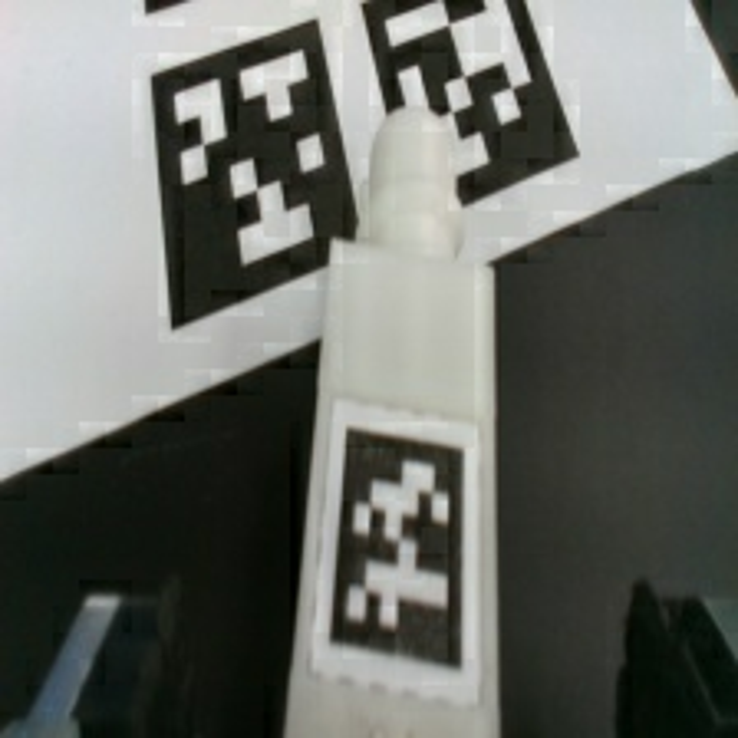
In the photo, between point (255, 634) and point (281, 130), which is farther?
point (281, 130)

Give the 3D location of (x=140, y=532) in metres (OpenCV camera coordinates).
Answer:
(-0.050, 0.020, 0.111)

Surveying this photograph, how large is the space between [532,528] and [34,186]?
0.13m

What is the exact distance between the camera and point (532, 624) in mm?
108

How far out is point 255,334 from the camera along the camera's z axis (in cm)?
12.5

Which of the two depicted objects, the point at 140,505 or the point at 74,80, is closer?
the point at 140,505

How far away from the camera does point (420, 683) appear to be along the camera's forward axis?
0.07 m

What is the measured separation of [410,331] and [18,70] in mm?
129

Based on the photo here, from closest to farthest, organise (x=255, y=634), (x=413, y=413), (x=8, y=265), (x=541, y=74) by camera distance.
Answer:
(x=413, y=413), (x=255, y=634), (x=8, y=265), (x=541, y=74)

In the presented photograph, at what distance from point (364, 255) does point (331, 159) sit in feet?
0.17

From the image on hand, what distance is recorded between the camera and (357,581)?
0.256 feet

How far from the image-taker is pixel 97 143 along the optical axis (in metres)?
0.14

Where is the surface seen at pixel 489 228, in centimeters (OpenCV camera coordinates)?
(3.0, -2.0, 13.5)

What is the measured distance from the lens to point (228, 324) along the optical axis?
0.411 feet

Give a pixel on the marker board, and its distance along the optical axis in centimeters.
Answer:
[100, 331], 12.4 centimeters

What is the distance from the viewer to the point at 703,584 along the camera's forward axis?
11.1 cm

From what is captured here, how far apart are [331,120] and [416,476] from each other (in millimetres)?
80

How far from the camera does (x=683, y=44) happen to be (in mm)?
154

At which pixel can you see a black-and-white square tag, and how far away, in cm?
(403, 495), 8.2 cm
